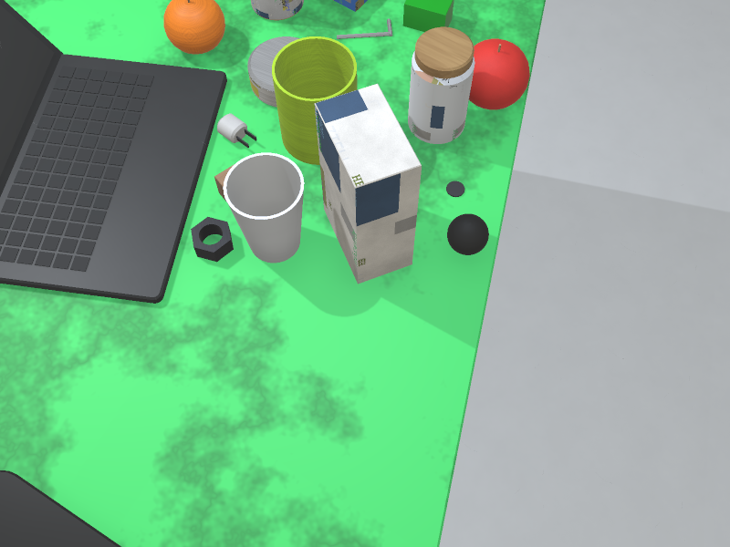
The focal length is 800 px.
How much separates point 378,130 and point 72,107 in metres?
0.417

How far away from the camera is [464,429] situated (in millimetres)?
1397

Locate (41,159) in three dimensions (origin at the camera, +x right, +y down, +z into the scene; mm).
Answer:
(-357, -126, 885)

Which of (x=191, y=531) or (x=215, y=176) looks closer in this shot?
(x=191, y=531)

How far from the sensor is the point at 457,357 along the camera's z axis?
78.6 cm

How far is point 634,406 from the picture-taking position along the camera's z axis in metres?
1.416

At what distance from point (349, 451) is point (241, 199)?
0.882 feet

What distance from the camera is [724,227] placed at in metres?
1.589

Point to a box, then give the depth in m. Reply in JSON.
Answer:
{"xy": [368, 181], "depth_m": 0.672}

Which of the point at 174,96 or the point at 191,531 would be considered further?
the point at 174,96

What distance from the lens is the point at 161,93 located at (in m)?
0.930

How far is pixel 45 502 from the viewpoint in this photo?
71.2 centimetres

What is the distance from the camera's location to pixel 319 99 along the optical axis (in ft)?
2.630

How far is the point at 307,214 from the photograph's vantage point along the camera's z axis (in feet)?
2.837

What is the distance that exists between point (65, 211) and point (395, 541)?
48.2 centimetres

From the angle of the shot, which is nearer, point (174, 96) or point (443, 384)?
point (443, 384)

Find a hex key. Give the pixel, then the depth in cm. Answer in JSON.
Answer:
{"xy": [369, 34], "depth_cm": 98.3}

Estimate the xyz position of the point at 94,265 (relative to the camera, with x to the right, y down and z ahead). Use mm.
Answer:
(-277, -8, 823)

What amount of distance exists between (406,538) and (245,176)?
0.372 meters
